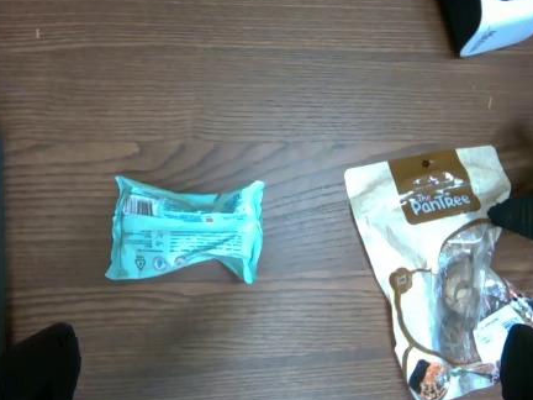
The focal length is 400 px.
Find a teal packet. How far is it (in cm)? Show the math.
Pixel: (177, 230)
Edge pixels: (113, 228), (262, 233)
Size in the image = sqrt((262 - 113)^2 + (233 - 228)^2) = 149 px
Actual size: about 12.3 cm
Distance from the camera = focal length * actual size / size in the image = 400 * 12.3 / 149 = 33.0 cm
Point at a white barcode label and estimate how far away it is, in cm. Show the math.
Pixel: (492, 329)
Edge pixels: (480, 355), (511, 306)
Size in the image = sqrt((511 - 480)^2 + (355 - 306)^2) = 58 px
Actual size: about 5.7 cm
Distance from the camera = focal length * actual size / size in the image = 400 * 5.7 / 58 = 39.3 cm
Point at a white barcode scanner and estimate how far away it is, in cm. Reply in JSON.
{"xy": [497, 11], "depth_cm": 34.7}
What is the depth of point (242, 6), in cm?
37.5
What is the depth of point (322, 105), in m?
0.379
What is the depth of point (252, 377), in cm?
35.0
